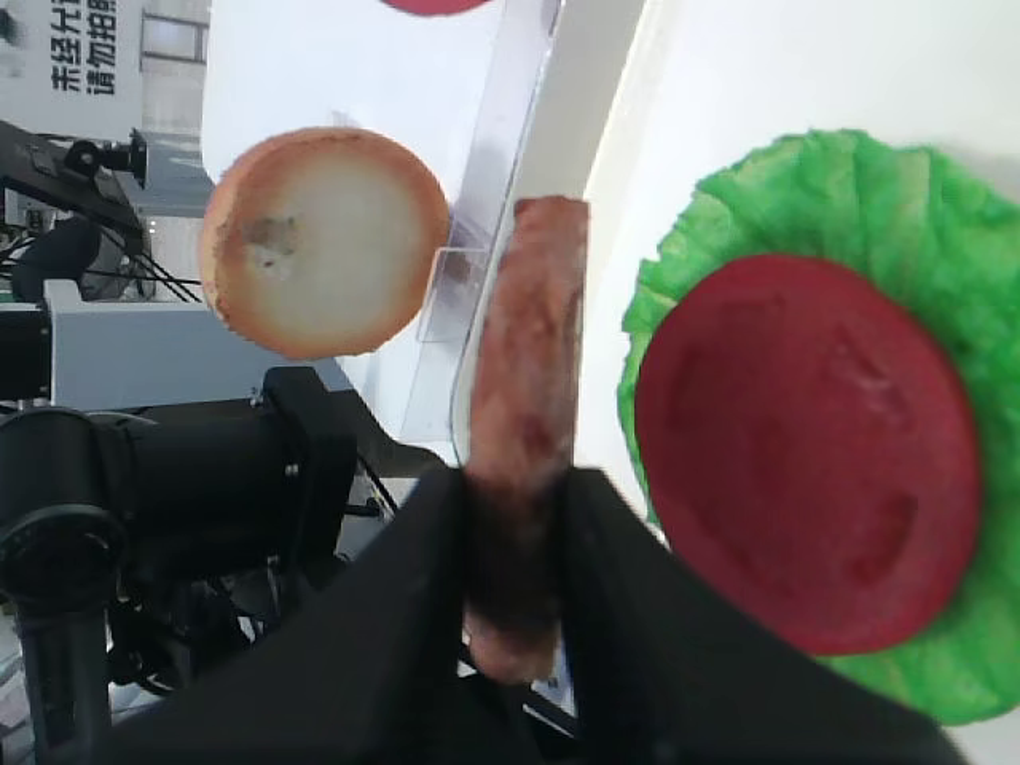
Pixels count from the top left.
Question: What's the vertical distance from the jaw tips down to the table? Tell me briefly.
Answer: The tips are 103 millimetres up.

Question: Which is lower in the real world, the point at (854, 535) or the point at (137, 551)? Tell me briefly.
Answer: The point at (854, 535) is lower.

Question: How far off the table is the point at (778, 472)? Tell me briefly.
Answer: It's 32 millimetres up.

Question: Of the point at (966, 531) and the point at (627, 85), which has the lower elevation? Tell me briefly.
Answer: The point at (627, 85) is lower.

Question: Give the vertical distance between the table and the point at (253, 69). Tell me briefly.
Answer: It's 0 millimetres up.

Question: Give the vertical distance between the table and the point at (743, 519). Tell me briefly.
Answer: It's 33 millimetres up.

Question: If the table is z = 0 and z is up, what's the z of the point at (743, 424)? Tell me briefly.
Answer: It's 32 millimetres up.

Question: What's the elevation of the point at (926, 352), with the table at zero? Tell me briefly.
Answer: It's 30 millimetres up.

